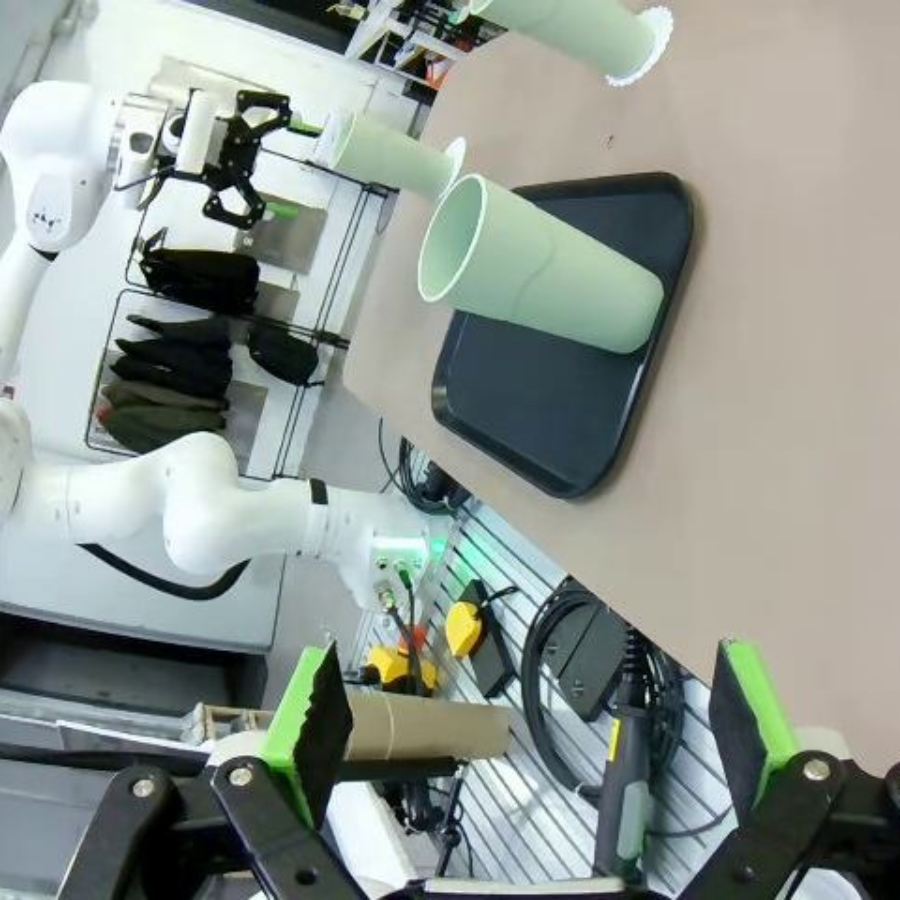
Question: open gripper how much for the cup @ (501, 261)?
Answer: ~7.1 centimeters

Question: If you stretched a string from the cup @ (501, 261) straight to the black tray @ (542, 402), how long would it be?
Answer: ~20.1 centimeters

Question: In the real world, how long is the cup @ (501, 261)?
Answer: ~17.0 centimeters

Question: Which is at less depth: the cup @ (501, 261) or the black tray @ (542, 402)?
Answer: the cup

